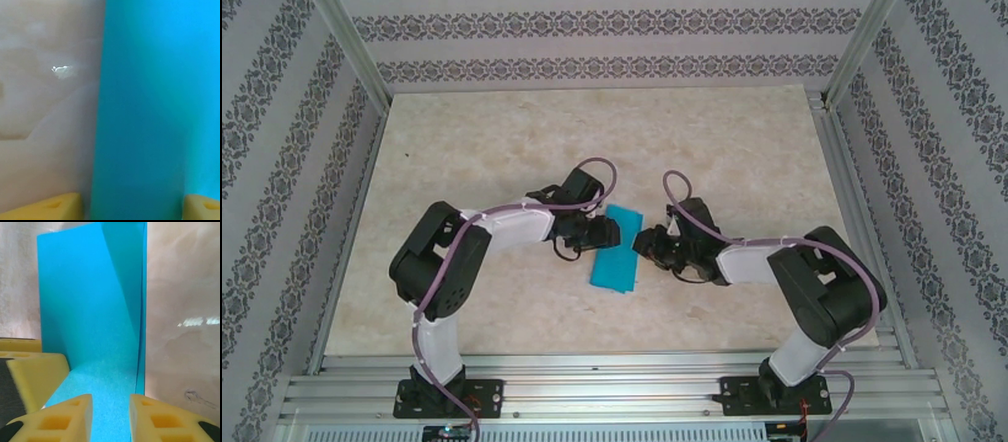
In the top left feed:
For the arm to point straight at the paper at 171,120, its up/down shift in the gripper's own frame is 0.028 m up.
Relative to the end effector, the paper at 171,120 falls on the right.
The paper at 171,120 lies ahead of the gripper tips, along the gripper axis, by 0.018 m.
